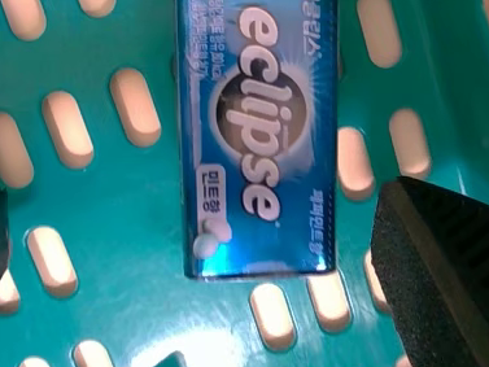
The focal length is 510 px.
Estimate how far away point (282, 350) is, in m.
0.15
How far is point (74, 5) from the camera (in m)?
0.14
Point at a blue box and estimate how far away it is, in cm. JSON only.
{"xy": [258, 0], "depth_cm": 11.2}
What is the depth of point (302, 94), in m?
0.12
